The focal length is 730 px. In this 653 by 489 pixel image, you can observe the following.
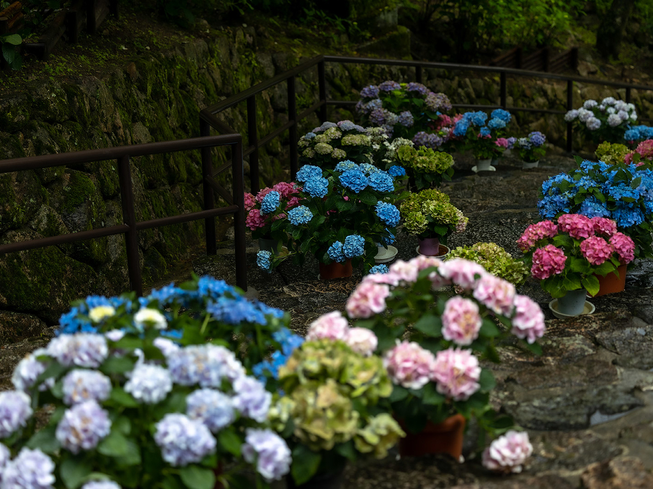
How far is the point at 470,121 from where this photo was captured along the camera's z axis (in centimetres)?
653

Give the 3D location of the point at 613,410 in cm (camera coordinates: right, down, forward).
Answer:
(92, 54, 235)

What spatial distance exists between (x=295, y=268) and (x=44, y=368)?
2664mm

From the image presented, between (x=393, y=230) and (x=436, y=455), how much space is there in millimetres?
2069

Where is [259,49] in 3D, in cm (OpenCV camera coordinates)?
(-60, -174, 650)

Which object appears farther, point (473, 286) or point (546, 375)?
point (546, 375)

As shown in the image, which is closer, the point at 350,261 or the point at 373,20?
the point at 350,261

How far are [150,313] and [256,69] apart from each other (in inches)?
188

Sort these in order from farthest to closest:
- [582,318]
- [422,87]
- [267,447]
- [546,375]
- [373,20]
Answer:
1. [373,20]
2. [422,87]
3. [582,318]
4. [546,375]
5. [267,447]

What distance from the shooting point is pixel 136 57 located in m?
4.82

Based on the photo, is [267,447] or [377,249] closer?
[267,447]

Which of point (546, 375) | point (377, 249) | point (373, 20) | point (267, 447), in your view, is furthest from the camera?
point (373, 20)

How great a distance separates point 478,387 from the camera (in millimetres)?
1892

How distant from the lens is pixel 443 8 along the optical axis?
960cm

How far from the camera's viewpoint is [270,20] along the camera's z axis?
280 inches

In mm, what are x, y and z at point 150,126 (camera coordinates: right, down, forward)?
(-1143, -767, 4750)

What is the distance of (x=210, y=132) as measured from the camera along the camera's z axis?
4.85 meters

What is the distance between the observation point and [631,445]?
208 cm

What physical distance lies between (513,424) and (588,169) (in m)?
2.08

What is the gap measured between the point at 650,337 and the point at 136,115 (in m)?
3.23

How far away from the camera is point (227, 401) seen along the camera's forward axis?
1.60 metres

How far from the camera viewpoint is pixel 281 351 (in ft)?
6.37

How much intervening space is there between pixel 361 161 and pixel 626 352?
8.01 feet
